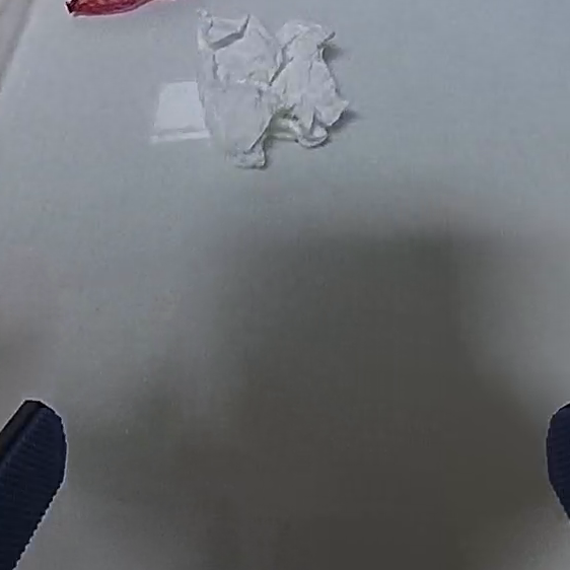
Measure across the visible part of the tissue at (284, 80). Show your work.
Actual size ≈ 5.6 cm
Edges: (200, 97), (330, 71)
Size in pixels = √((330 - 200)² + (97 - 71)²) = 133 px
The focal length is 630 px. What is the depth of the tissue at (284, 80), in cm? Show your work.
Depth = focal length · actual size / size in pixels = 630 · 5.6 / 133 = 26.5 cm
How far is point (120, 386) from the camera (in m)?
0.21
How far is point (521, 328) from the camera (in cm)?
21.9
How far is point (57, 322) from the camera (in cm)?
22.8
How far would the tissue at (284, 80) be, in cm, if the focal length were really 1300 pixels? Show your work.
Depth = focal length · actual size / size in pixels = 1300 · 5.6 / 133 = 54.7 cm
